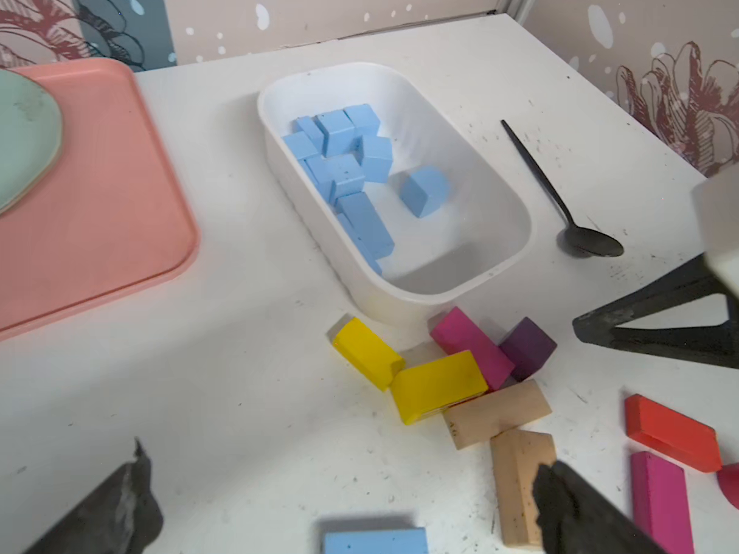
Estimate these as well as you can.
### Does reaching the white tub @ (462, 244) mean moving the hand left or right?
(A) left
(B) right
(B) right

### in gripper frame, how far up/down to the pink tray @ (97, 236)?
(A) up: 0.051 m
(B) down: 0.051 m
(B) down: 0.051 m

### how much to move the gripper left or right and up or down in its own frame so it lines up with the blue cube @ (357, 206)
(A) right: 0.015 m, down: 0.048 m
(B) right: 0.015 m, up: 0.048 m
(A) right: 0.015 m, down: 0.048 m

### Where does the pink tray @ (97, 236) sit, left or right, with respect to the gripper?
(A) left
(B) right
(A) left

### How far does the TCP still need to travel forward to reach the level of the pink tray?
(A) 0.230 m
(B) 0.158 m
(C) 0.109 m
(A) 0.230 m

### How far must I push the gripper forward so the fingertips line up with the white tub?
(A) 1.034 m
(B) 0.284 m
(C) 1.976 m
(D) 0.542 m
(B) 0.284 m

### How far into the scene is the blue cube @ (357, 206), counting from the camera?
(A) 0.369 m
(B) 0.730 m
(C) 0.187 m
(A) 0.369 m

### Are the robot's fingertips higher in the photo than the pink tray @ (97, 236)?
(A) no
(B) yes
(A) no

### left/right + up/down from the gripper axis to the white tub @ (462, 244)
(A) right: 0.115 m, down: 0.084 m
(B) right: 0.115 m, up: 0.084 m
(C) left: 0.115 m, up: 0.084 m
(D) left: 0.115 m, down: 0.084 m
(A) right: 0.115 m, down: 0.084 m

